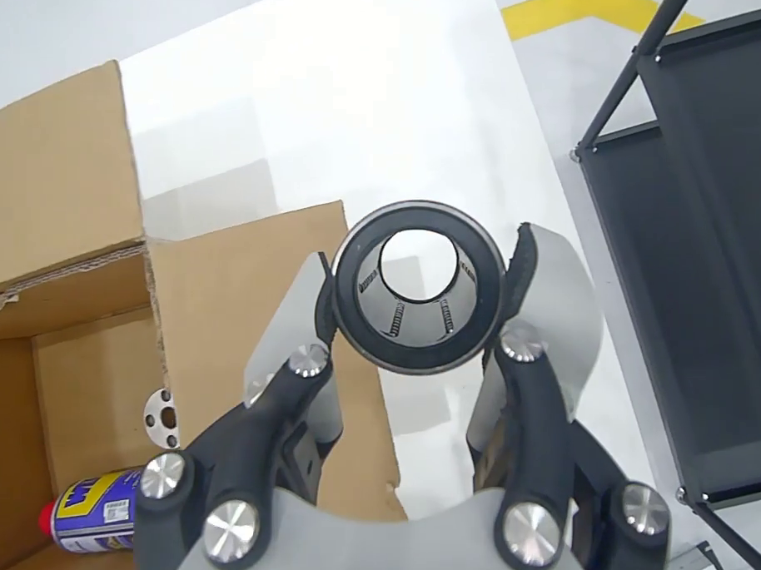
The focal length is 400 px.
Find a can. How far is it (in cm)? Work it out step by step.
Location: (92, 516)
Edge pixels: (89, 478), (96, 551)
Span in pixels = sqrt((96 - 89)^2 + (551 - 478)^2) = 73 px
Real span: about 6.1 cm
Distance = focal length * real span / span in pixels = 400 * 6.1 / 73 = 33.4 cm
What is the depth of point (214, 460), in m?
0.074
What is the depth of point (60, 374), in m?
0.410
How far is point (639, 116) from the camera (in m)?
0.971
